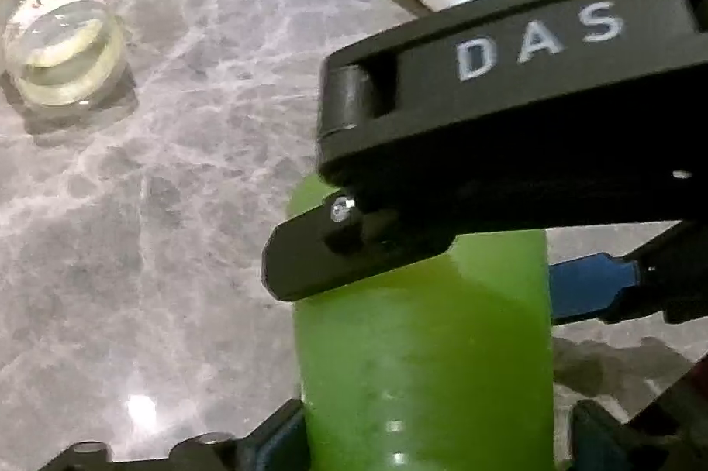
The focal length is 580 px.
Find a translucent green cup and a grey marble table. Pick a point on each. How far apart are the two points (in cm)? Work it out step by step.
Translucent green cup: at (434, 381), depth ~ 11.5 cm
Grey marble table: at (55, 226), depth ~ 18.0 cm
Offset in the image plane ~ 14.7 cm
Depth offset = 18.0 - 11.5 = 6.5 cm
Distance = sqrt(offset in the image plane**2 + depth offset**2) = sqrt(14.7**2 + 6.5**2) = 16.1 cm
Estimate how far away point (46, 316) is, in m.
0.159
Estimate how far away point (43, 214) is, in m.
0.181
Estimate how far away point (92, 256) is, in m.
0.177
